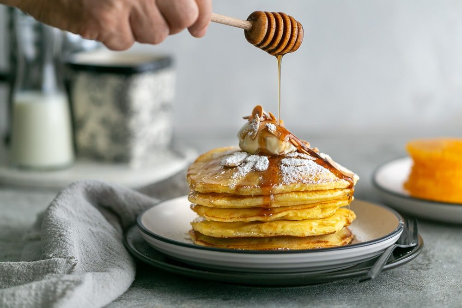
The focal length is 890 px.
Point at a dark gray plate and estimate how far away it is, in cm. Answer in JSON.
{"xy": [258, 278], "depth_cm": 57.5}
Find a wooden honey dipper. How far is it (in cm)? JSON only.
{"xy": [268, 31], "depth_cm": 63.9}
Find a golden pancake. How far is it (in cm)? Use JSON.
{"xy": [260, 180], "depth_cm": 61.1}
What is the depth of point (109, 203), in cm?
73.2
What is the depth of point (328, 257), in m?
0.58
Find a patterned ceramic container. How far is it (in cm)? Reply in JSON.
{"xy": [121, 105], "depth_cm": 99.1}
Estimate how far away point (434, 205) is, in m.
0.75
